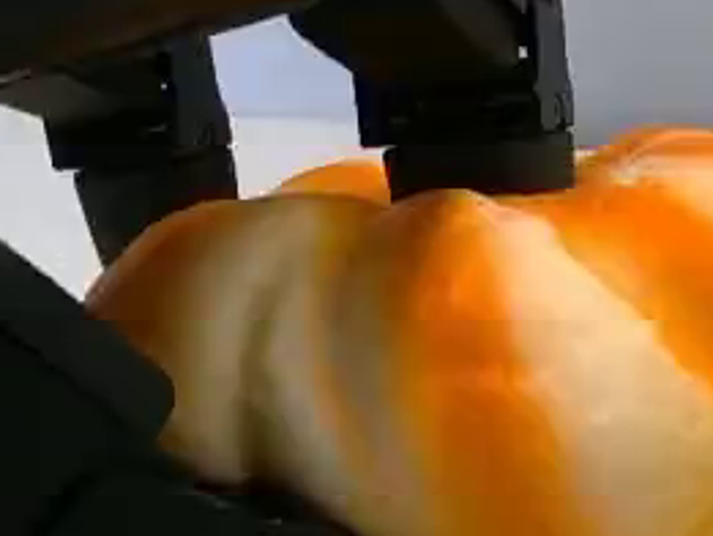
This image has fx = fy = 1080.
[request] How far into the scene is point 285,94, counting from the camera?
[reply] About 52.3cm
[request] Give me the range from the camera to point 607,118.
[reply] About 46.1cm
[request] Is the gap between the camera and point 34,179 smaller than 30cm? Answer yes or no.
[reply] No
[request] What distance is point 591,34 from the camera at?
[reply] About 44.2cm
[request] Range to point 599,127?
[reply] About 46.4cm
